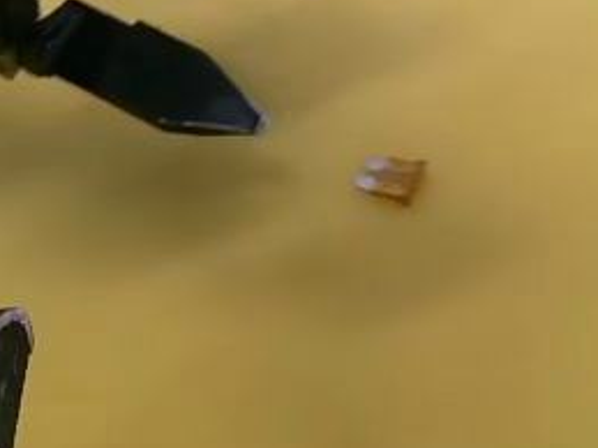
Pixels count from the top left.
Can you tell how far the spot at (202, 75) is from the camera? Use centimetres. Answer: 26.8 cm
Tell me the distance between the camera and the spot at (15, 42). Use centimetres. Answer: 23.7 cm
What's the depth to the spot at (148, 118)? Use centimetres. Answer: 25.8 cm
Please report the distance between the lens and the spot at (294, 213). Use centimetres. Answer: 27.1 cm
What distance is there between the spot at (294, 213) and the spot at (77, 10)? Use centimetres. Answer: 8.7 cm
What's the depth of the spot at (331, 241) in this frame? Use centimetres. Answer: 26.3 cm
Would you say the spot at (72, 19) lies more than 60 cm from where the camera is? Answer: no
